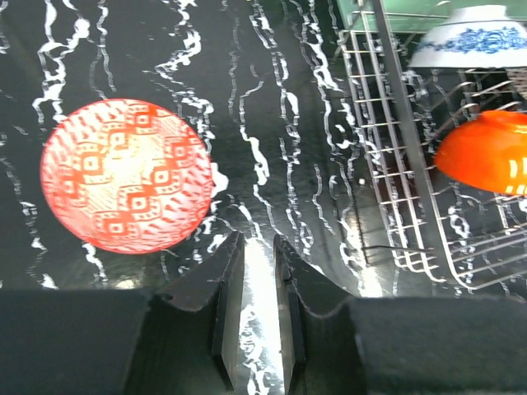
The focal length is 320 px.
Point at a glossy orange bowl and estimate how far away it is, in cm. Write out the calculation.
Location: (483, 154)
Edge pixels: (480, 114), (480, 188)
Span in the image = 188 − 114 = 74 px
True span ≈ 7.8 cm
Distance from the camera = focal length × true span ÷ span in the image = 320 × 7.8 ÷ 74 = 33.7 cm
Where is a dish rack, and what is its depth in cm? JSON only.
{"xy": [458, 234], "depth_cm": 40.7}
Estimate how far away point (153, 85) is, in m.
0.323
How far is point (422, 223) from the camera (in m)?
0.391
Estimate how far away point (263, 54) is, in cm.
36.6
